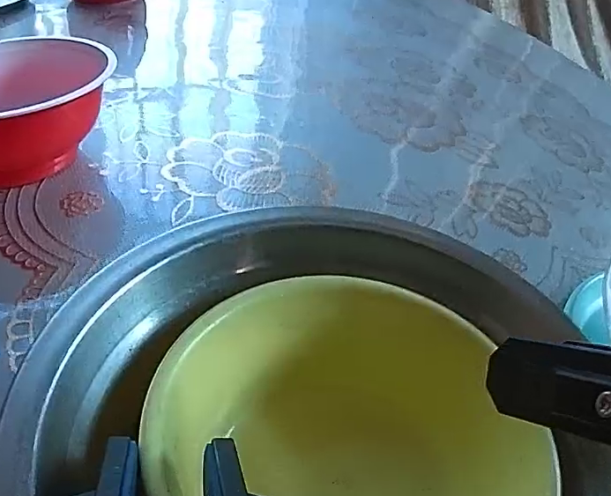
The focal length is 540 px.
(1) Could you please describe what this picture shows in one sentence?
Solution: A yellow-green bowl sits inside a large metal basin on a shiny, flower-patterned table covering, with a red, white-rimmed bowl at the upper left, part of a turquoise item at the right edge, and dark gripper parts in the foreground.
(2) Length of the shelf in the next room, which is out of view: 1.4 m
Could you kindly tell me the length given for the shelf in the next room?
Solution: The shelf's length is given as 1.4 m.
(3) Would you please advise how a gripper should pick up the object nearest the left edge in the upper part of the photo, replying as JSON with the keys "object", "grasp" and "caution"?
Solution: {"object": "red bowl with a white rim", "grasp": "pinch the rim from above with one finger inside and one outside", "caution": "lift slowly and keep it level in case there is something inside"}
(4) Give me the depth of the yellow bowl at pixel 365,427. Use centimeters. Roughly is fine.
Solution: 17 centimeters
